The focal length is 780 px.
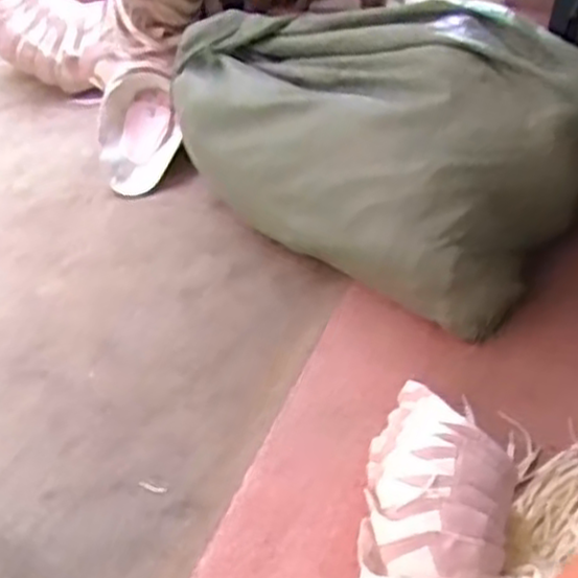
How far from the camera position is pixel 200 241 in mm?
1479

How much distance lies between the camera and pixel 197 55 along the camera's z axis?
55.48 inches

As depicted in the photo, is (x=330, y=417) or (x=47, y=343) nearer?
(x=330, y=417)

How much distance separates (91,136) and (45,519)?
90.4 cm

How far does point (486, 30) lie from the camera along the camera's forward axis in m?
1.210

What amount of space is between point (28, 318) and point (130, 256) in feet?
0.742

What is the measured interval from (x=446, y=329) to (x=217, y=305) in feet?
1.310

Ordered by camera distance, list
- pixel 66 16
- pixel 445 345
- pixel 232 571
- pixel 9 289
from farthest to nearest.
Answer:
pixel 66 16, pixel 9 289, pixel 445 345, pixel 232 571

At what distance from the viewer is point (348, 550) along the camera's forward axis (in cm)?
97.8

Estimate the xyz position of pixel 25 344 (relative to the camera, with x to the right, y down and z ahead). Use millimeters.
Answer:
(-436, 94, 1332)

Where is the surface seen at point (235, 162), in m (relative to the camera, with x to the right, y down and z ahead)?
(-0.087, -0.208, 1.338)

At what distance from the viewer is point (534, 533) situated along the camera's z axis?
95.6 cm

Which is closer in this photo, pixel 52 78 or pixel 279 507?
pixel 279 507

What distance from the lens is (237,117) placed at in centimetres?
133.1

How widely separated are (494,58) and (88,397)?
79.7cm

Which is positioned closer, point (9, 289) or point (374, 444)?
point (374, 444)

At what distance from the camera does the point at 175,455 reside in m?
1.111

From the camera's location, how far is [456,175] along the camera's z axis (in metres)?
1.130

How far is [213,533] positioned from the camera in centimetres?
100.6

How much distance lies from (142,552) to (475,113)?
75.5cm

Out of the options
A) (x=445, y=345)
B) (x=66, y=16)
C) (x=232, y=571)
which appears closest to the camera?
(x=232, y=571)

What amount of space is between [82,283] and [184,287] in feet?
0.617

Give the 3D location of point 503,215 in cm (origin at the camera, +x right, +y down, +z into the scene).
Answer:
(32.1, -10.9, 116.9)
